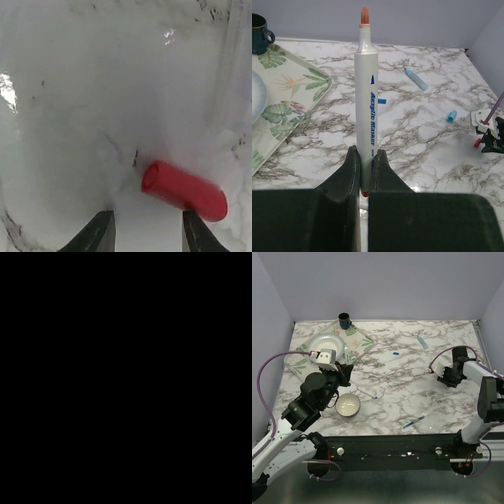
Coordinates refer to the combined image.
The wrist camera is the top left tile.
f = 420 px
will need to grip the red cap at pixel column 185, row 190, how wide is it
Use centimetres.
1.3cm.
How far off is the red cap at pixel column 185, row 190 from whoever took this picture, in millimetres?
143mm.
